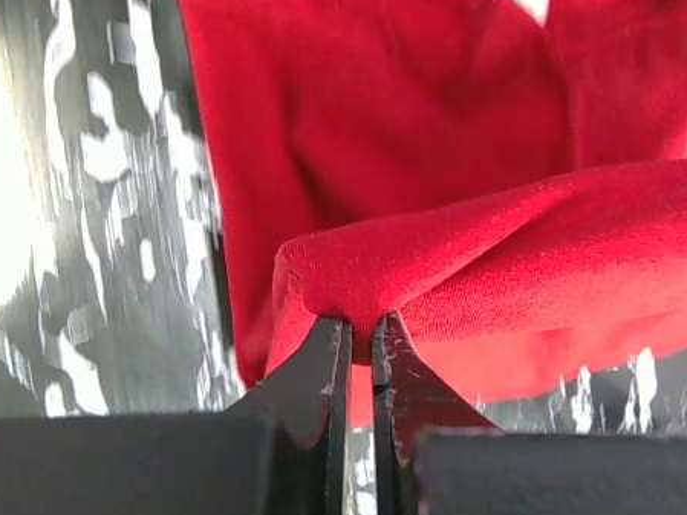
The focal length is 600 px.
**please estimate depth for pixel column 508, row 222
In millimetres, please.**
Around 156 mm.

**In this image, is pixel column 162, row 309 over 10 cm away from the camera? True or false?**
True.

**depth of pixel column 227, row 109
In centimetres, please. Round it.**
Around 23 cm.

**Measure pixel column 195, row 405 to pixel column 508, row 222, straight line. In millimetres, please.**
Around 198 mm.

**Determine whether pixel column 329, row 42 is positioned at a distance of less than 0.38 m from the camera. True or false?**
True.

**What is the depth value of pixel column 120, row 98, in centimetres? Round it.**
Around 22 cm.

